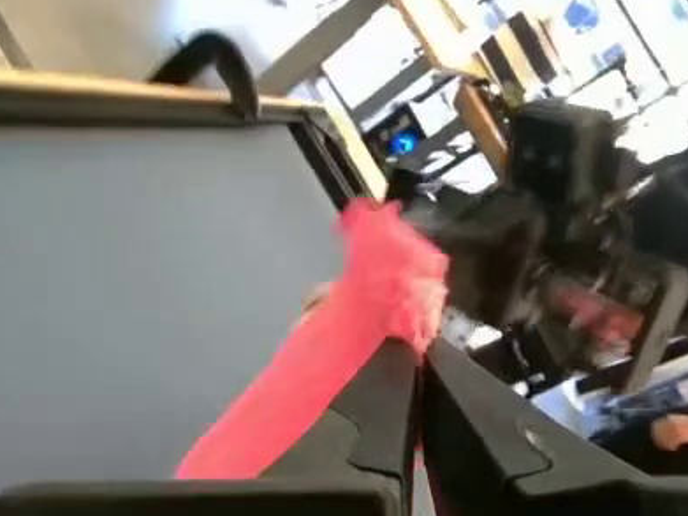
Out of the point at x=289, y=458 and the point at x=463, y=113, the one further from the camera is the point at x=463, y=113.
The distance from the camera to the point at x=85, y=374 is thirty-one centimetres.
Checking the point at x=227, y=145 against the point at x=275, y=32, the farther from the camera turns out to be the point at x=275, y=32.
